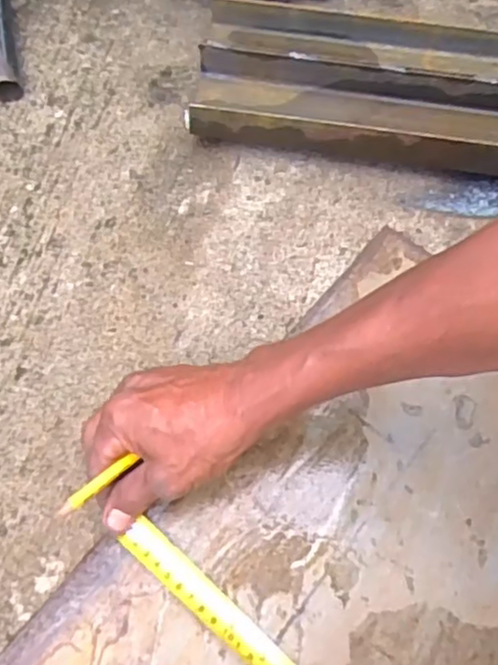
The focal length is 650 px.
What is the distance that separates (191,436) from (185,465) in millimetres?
19

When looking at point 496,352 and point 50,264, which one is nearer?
point 496,352

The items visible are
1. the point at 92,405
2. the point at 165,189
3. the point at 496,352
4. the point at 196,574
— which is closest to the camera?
the point at 496,352

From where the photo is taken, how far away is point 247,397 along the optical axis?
0.384 metres

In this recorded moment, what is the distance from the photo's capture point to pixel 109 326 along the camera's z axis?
1.674ft

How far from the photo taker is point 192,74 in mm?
590

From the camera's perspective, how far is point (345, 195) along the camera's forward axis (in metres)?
0.567

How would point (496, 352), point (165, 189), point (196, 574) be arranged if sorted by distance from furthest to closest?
point (165, 189), point (196, 574), point (496, 352)

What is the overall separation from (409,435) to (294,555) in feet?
0.388

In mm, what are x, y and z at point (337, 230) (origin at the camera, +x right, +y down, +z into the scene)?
(75, -88, 553)

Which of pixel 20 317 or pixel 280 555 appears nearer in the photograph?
pixel 280 555

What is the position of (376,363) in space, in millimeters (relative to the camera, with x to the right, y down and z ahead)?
(68, 16, 361)

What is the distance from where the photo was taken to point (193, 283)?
1.730 ft

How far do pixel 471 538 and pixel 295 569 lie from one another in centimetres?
12.1

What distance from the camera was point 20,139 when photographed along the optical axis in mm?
554

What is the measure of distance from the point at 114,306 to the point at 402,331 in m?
0.253

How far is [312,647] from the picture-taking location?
434mm

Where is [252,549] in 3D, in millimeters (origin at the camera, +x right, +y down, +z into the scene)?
(1, 142, 451)

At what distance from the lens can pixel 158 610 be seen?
0.434m

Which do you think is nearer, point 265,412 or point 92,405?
point 265,412

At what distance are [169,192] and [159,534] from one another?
0.276m

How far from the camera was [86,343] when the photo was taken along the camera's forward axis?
1.651ft

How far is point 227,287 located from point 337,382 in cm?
18.2
